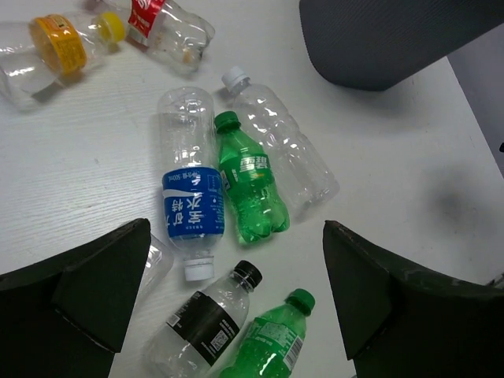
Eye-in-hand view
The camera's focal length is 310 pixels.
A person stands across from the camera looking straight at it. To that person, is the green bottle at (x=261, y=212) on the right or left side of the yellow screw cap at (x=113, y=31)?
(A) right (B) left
B

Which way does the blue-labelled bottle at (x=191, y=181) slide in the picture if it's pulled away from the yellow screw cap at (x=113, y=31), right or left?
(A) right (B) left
A

